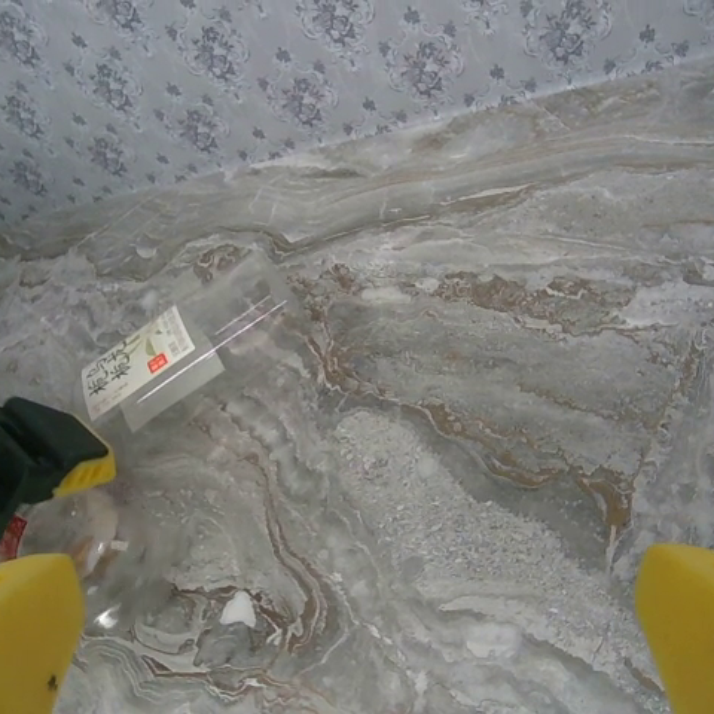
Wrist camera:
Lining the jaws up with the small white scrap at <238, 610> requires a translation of 2 inches to the left and 7 inches down.
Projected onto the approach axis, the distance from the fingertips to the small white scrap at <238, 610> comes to 6 inches.
